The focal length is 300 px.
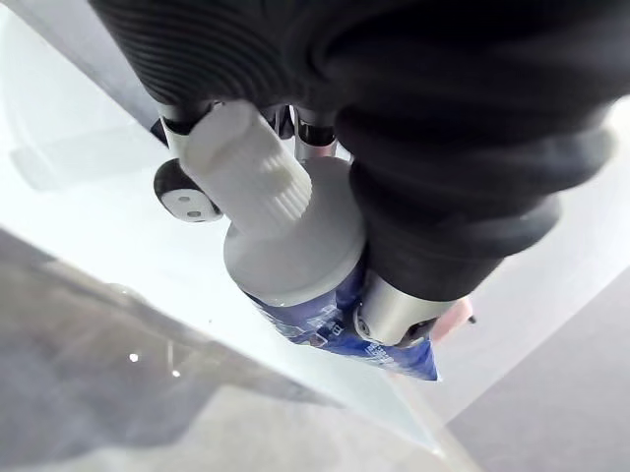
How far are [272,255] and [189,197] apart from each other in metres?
0.05

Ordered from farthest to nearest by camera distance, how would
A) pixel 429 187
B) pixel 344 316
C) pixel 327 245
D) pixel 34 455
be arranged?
pixel 34 455 → pixel 344 316 → pixel 327 245 → pixel 429 187

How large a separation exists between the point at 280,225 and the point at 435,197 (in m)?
0.04

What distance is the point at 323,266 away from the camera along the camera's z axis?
0.08m

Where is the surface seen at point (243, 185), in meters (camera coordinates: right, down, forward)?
(-0.021, -0.016, 0.079)

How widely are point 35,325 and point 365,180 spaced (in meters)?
0.26

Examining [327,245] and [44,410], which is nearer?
[327,245]

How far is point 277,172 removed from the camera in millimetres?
80

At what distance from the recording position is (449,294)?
0.08 m

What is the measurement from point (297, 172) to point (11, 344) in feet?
0.77

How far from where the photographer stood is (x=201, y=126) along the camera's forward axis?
0.07 meters

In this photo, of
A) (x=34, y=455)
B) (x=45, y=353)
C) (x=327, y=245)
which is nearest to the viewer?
(x=327, y=245)

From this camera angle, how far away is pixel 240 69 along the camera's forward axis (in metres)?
0.07

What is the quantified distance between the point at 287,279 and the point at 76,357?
0.22 meters

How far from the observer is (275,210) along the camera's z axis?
0.08 metres

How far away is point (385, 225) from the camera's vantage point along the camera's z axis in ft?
0.22

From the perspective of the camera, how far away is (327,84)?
6.0 centimetres

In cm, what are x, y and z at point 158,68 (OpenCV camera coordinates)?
(-3.8, -4.1, 6.9)

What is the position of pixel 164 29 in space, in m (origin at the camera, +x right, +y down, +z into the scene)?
(-0.030, -0.042, 0.057)

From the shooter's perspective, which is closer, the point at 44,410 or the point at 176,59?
the point at 176,59

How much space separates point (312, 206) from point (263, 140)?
0.02 metres

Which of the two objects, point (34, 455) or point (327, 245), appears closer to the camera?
point (327, 245)

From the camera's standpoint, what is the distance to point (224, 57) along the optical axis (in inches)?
2.49
